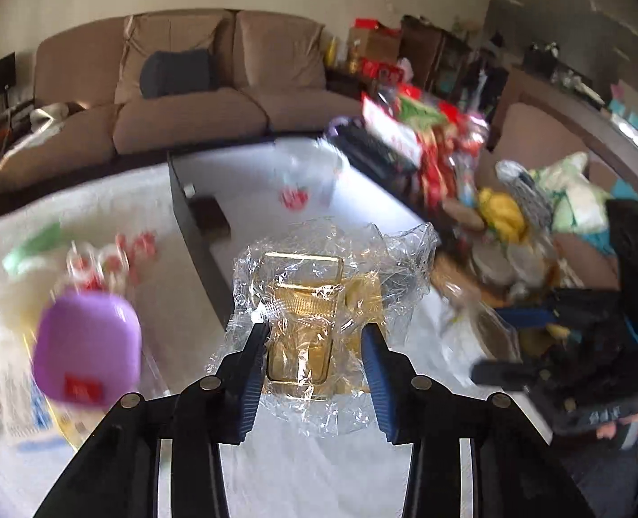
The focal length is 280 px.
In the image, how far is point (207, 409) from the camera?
65 mm

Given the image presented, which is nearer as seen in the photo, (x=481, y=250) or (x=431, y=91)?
(x=481, y=250)

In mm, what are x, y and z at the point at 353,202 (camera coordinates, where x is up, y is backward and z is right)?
(98, -476, 61)

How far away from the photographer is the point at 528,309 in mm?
177

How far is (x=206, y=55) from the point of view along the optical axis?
1.010 meters

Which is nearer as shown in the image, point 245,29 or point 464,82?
point 245,29

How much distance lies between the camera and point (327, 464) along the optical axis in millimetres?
222

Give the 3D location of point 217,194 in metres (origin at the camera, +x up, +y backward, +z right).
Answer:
(0.118, -0.472, -0.184)

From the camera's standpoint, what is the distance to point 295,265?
0.127 metres

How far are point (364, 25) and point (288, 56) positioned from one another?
2.762 ft

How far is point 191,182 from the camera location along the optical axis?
1.389 feet

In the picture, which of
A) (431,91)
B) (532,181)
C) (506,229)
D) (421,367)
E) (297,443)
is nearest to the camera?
(297,443)

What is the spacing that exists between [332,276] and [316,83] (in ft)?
5.570

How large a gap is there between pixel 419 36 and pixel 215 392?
8.794 feet

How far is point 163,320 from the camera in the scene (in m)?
0.296

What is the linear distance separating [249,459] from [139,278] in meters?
0.275

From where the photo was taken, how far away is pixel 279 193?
1.577 feet

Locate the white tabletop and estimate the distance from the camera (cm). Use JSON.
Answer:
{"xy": [316, 485], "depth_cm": 20.4}

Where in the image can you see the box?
[210,239]
